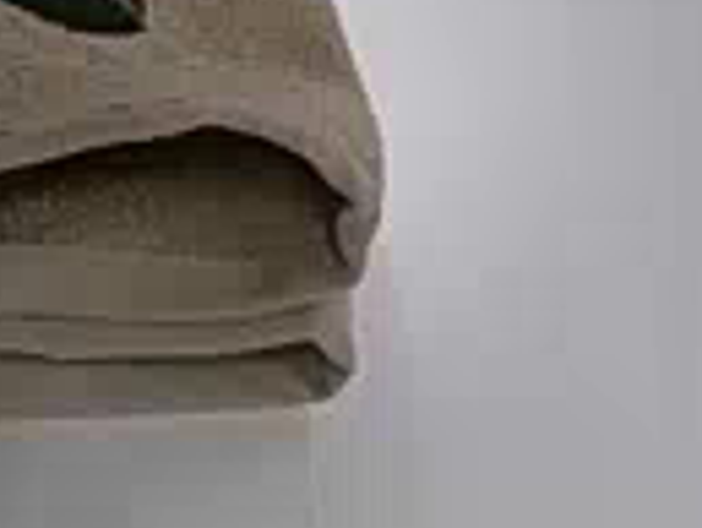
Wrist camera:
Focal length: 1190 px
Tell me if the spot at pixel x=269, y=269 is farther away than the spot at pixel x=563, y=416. no
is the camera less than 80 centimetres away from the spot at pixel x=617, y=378 yes
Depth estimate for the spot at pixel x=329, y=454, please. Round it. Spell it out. twenty-nine centimetres
